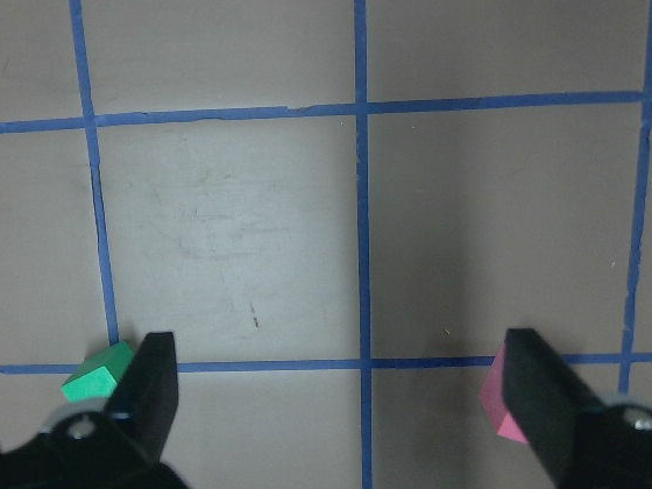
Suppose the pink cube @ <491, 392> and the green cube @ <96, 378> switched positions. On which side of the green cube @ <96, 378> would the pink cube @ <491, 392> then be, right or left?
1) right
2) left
2)
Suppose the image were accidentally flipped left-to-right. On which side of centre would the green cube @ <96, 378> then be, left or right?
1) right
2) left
1)
